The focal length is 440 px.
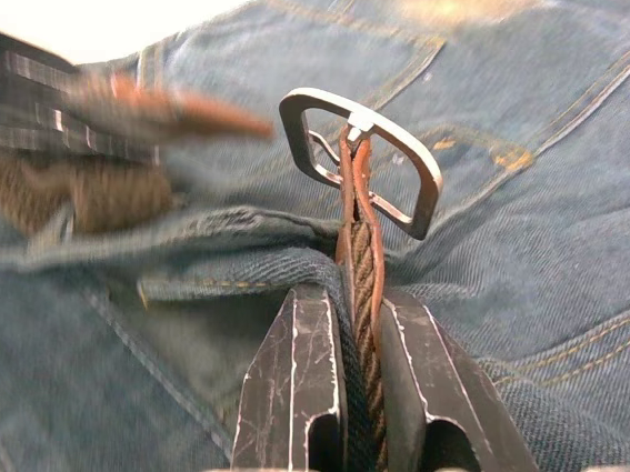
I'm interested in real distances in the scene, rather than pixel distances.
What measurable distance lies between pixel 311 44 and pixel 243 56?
41 mm

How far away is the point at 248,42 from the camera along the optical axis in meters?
0.265

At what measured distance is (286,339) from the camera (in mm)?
72

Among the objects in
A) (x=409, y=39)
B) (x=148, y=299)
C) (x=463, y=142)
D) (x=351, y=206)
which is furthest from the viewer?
(x=409, y=39)

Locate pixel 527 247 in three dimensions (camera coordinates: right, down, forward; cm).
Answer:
(7.4, 0.4, 15.1)

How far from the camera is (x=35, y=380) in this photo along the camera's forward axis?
11.6 centimetres

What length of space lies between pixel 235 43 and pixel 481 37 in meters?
0.145

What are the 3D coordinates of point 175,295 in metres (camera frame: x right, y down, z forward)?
(-0.040, 0.017, 0.124)

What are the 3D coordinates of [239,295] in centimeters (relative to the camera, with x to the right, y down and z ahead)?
(-2.1, 1.7, 12.0)

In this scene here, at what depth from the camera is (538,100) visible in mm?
208

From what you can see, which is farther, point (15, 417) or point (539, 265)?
point (539, 265)

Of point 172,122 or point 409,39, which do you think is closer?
point 172,122

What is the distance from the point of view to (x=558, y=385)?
11.8cm

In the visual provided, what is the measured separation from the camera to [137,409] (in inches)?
4.34

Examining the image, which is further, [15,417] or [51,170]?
[51,170]

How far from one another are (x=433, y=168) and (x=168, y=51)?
0.219 m

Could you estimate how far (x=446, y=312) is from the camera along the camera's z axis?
0.133m

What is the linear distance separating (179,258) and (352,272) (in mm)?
55

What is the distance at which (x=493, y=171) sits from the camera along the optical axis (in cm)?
17.8

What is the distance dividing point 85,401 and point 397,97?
0.189 m

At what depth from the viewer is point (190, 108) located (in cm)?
12.4

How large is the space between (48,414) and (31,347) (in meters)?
0.022

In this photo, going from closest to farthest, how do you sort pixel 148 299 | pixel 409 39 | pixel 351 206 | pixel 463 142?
pixel 351 206
pixel 148 299
pixel 463 142
pixel 409 39
